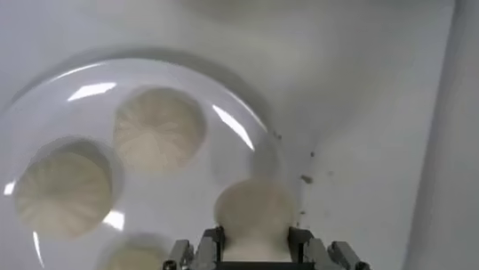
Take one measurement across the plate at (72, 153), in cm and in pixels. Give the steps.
Physical size ~ 17.3 cm
Opposite edges: (27, 92), (138, 242)
Size in the image = sqrt((138 - 27)**2 + (242 - 92)**2) = 187 px
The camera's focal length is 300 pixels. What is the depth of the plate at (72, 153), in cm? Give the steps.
Distance = focal length * physical size / size in the image = 300 * 17.3 / 187 = 27.8 cm
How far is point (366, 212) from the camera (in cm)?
35.3
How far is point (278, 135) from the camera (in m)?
0.333
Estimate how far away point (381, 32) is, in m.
0.354
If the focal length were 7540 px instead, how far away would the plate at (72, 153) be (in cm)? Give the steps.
Distance = focal length * physical size / size in the image = 7540 * 17.3 / 187 = 697.6 cm
